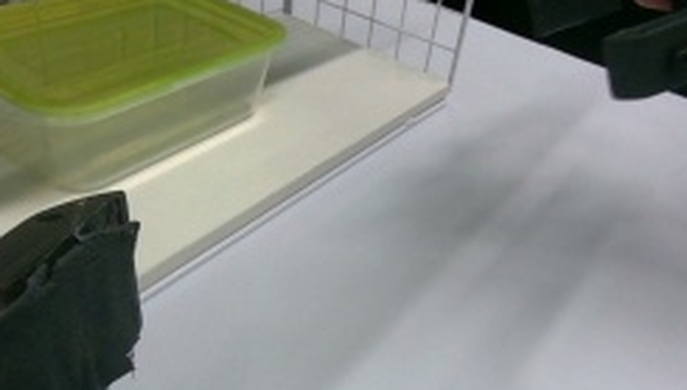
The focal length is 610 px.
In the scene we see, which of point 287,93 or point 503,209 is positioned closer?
point 503,209

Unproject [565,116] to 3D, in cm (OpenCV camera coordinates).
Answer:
(16.6, -5.9, 44.6)

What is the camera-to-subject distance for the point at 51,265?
7.1 cm

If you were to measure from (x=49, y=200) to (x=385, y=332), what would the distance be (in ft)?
0.53

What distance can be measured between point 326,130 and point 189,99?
0.09 metres

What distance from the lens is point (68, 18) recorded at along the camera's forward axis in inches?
13.13

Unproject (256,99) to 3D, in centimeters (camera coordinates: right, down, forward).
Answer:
(-4.9, -5.5, 35.2)

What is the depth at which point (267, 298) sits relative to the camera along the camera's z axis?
266mm

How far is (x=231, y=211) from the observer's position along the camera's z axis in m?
0.29

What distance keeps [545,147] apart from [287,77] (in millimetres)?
180

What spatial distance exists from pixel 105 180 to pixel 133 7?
12.1cm

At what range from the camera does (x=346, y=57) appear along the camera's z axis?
1.453ft

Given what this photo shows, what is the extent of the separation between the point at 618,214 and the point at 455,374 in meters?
0.17

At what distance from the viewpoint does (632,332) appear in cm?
27.6

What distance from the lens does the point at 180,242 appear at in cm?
26.8

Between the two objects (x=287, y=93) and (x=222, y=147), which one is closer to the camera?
(x=222, y=147)

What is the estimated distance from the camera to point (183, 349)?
240 millimetres

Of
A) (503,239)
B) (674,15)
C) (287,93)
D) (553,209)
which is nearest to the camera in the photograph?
(674,15)

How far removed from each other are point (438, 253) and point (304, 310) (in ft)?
0.26

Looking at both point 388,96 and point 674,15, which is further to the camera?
point 388,96

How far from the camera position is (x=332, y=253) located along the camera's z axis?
295 millimetres

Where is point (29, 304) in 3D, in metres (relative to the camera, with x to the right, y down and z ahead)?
(-0.033, 0.012, 0.067)

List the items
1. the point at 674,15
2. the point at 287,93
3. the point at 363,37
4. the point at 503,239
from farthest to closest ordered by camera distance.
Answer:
the point at 363,37 → the point at 287,93 → the point at 503,239 → the point at 674,15
